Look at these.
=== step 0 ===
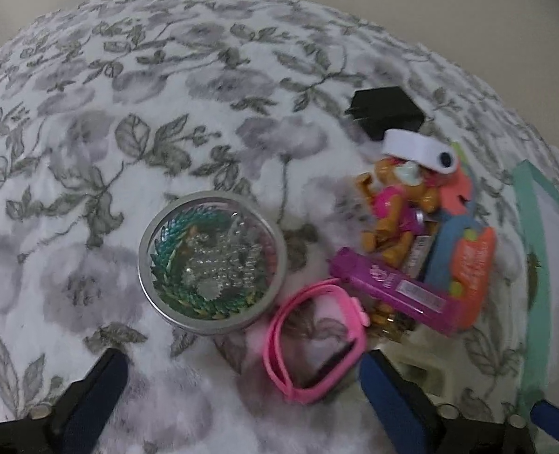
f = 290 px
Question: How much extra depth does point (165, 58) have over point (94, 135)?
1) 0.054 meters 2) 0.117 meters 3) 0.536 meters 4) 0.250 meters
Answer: 1

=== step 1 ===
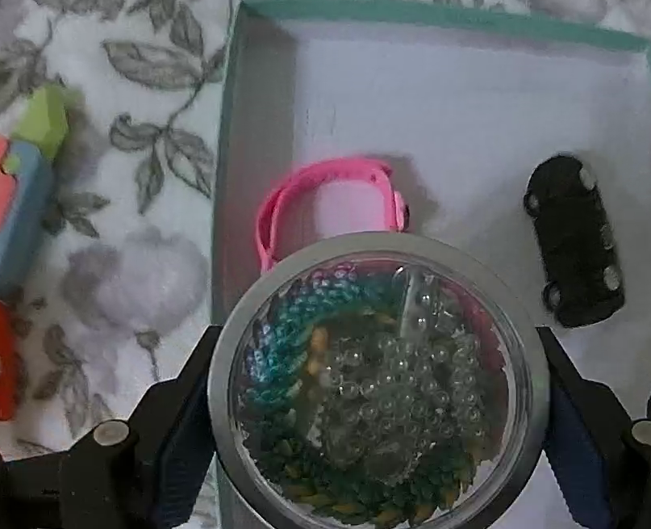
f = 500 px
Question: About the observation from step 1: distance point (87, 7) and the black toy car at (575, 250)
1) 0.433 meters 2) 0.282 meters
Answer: 2

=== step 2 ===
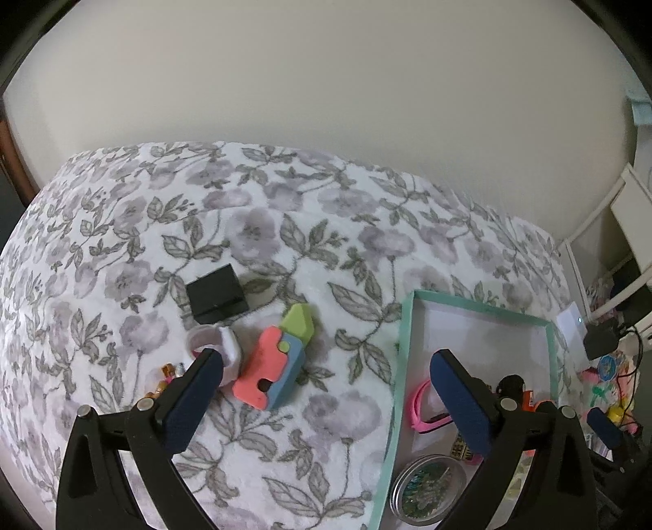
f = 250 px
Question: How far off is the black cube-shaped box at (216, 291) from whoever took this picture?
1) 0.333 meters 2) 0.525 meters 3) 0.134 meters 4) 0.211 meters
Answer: 4

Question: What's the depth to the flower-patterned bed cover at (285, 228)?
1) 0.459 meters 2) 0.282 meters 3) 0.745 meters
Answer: 2

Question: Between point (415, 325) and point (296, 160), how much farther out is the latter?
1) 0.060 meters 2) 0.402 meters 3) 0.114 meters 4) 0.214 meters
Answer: 3

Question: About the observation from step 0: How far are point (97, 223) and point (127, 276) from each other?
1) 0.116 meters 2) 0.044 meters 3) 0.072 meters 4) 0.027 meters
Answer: 2

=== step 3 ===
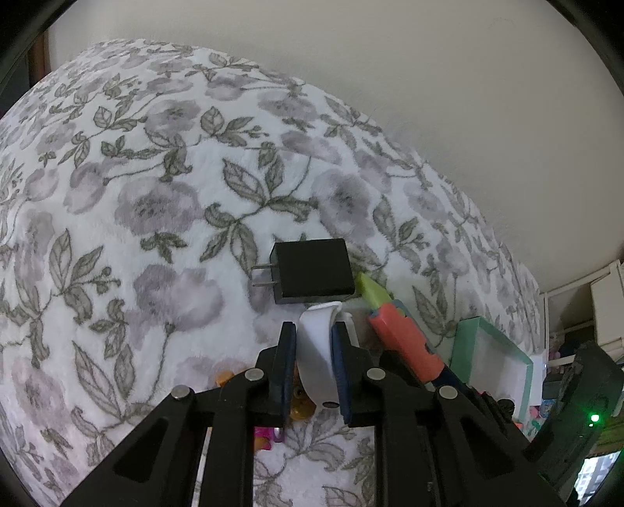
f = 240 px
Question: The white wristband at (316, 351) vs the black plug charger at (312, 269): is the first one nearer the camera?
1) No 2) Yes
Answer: 2

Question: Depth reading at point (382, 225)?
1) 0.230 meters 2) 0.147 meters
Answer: 1

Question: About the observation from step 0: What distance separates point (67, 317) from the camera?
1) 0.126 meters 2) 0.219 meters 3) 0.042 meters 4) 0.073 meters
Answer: 1

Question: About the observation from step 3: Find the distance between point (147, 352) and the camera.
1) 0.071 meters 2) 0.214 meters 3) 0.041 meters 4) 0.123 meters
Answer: 4

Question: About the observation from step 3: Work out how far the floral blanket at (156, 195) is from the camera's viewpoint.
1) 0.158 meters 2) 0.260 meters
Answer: 1

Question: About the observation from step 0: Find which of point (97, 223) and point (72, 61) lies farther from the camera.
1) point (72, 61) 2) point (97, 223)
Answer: 1

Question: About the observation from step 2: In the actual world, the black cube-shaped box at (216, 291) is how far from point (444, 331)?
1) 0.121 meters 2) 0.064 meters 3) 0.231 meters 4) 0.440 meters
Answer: 3

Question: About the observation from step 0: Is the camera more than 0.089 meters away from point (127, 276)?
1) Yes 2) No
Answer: 1

